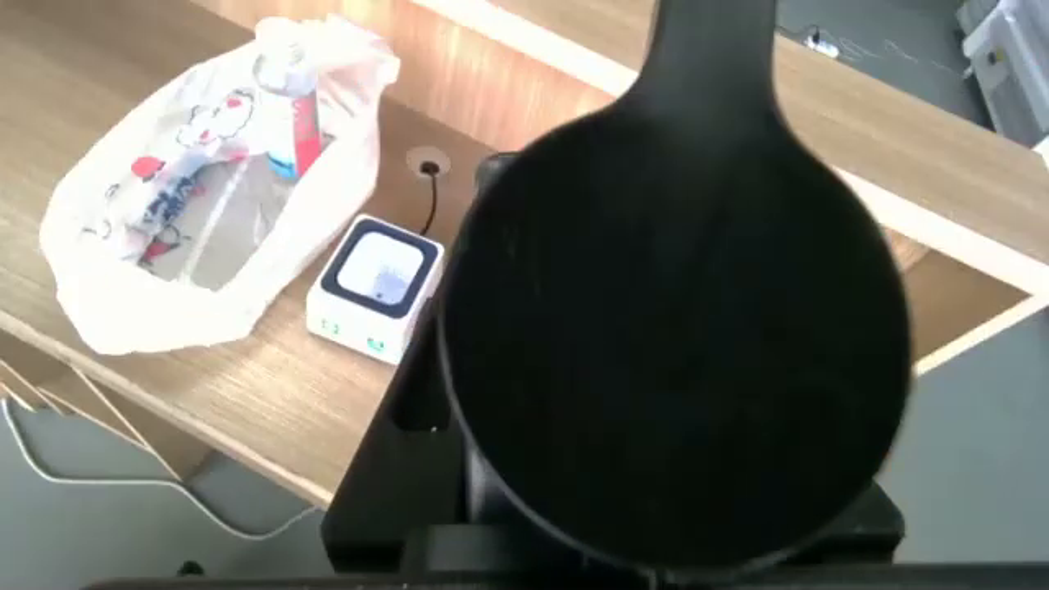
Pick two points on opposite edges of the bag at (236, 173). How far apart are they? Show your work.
True span ≈ 37.2 cm
Edge pixels: (79, 332), (374, 36)
Apparent span = sqrt((374 - 79)^2 + (332 - 36)^2) = 418 px
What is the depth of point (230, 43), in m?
0.714
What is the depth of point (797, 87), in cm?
45.1
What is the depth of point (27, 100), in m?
0.599
